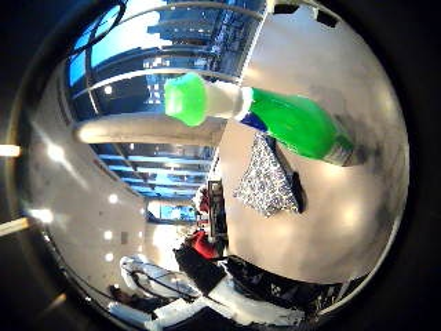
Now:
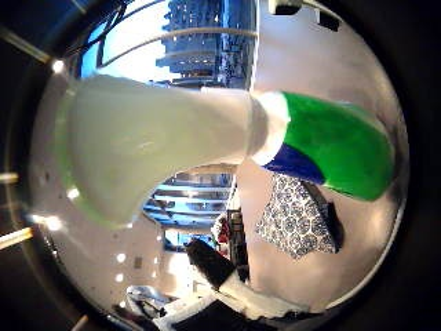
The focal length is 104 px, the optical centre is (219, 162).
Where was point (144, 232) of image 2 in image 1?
[127, 206]
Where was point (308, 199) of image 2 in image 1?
[277, 166]
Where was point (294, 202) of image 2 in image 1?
[266, 168]
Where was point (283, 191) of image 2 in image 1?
[258, 159]
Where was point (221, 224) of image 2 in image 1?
[202, 193]
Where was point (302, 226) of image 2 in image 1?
[271, 187]
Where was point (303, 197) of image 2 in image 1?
[274, 165]
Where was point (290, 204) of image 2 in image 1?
[263, 170]
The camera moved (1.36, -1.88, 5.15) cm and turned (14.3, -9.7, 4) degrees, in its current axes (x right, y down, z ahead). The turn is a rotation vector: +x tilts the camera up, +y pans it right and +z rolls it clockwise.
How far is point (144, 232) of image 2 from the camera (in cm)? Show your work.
Same point in image 1: (127, 206)
Lens distortion: too large to triangulate
Estimated depth ≈ 343.4 cm
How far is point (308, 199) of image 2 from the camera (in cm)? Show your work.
Same point in image 1: (277, 166)
Lens distortion: too large to triangulate
Estimated depth ≈ 16.8 cm
